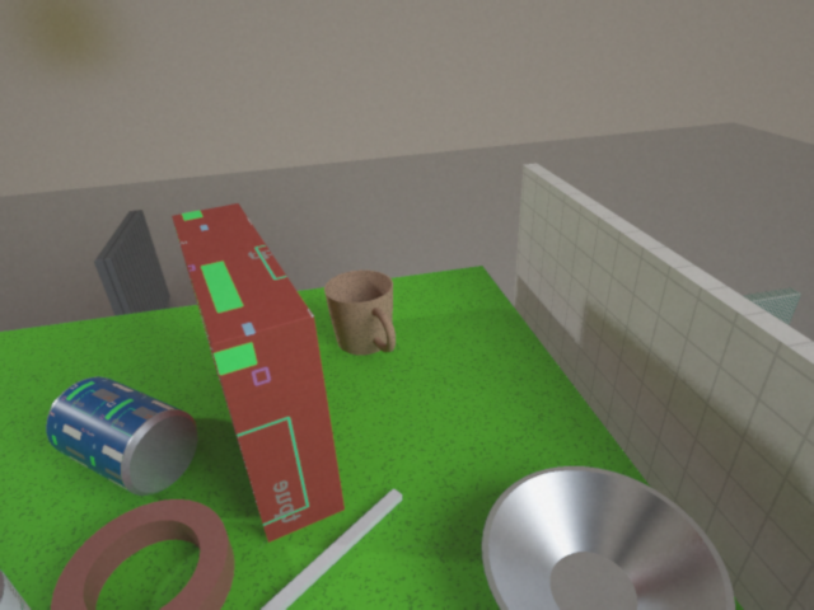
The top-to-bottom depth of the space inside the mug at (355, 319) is 71 mm.
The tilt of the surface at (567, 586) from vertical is 90 degrees.
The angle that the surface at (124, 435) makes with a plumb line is 60 degrees.
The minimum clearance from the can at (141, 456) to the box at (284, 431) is 30 mm.
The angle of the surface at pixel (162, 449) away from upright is 0 degrees.
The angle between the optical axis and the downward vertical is 59 degrees.
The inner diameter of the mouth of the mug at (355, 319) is 76 mm.
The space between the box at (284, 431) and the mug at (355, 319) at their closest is 69 mm.
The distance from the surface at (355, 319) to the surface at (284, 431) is 230 mm.
